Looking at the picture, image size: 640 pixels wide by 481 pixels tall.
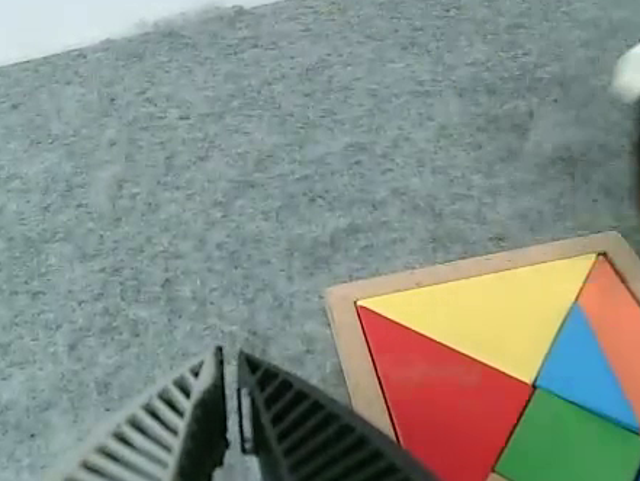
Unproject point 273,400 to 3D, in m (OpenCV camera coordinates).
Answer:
(-0.008, 0.027, 0.111)

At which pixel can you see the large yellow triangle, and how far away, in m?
(499, 311), 0.226 m

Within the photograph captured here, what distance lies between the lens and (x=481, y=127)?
293 mm

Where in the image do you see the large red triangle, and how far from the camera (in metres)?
(441,398), 0.205 metres

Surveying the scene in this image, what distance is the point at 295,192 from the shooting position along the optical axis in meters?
0.267

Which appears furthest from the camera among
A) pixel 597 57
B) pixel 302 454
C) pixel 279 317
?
pixel 597 57

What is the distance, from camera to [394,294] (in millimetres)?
234

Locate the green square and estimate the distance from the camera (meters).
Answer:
[572,457], 0.198 meters

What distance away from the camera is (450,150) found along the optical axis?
28.5cm

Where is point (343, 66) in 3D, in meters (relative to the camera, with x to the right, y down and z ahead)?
(0.011, -0.084, 0.323)

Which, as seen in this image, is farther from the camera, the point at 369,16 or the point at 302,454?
the point at 369,16

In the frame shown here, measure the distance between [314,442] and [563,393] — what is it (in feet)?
0.447

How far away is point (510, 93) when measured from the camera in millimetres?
307

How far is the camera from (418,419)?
7.89 inches

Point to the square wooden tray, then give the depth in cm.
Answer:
(470, 268), 24.0 cm

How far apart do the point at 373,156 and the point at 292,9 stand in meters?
0.118

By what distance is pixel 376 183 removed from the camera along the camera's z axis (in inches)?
10.69

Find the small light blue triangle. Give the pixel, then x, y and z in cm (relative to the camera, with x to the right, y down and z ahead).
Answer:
[587,369], at (8.5, 4.1, 21.4)

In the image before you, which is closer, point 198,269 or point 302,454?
point 302,454

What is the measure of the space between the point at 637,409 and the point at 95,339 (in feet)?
0.586

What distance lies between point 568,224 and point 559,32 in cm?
12.5

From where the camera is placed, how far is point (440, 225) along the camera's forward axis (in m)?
0.258
